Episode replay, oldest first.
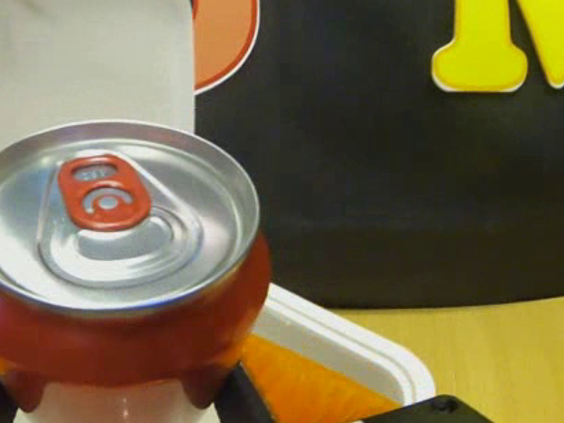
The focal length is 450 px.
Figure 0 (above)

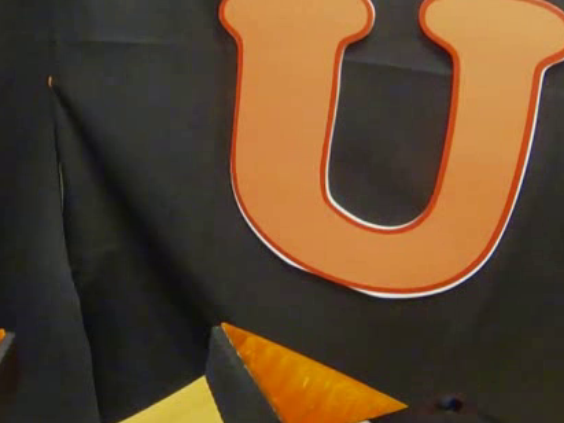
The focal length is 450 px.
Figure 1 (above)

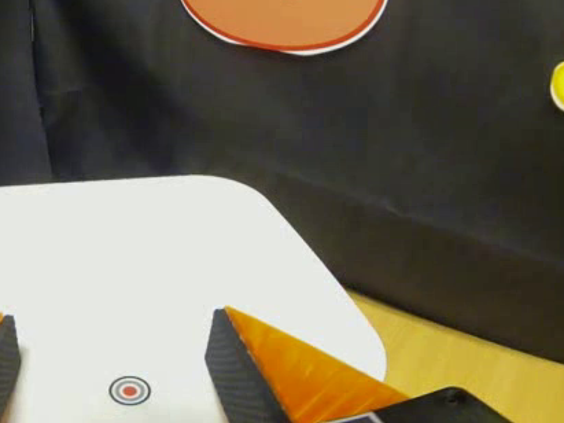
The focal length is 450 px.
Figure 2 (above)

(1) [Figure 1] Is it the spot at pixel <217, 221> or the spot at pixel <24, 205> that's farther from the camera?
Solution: The spot at pixel <24, 205>
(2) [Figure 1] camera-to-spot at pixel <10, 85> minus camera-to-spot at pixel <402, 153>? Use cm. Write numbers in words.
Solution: Thirteen centimetres
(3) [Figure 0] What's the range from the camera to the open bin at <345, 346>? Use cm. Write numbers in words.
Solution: Nineteen centimetres
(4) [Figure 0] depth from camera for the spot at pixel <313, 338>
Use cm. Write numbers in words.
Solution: Twenty-one centimetres
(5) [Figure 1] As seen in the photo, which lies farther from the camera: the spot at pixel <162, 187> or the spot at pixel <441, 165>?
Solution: The spot at pixel <162, 187>
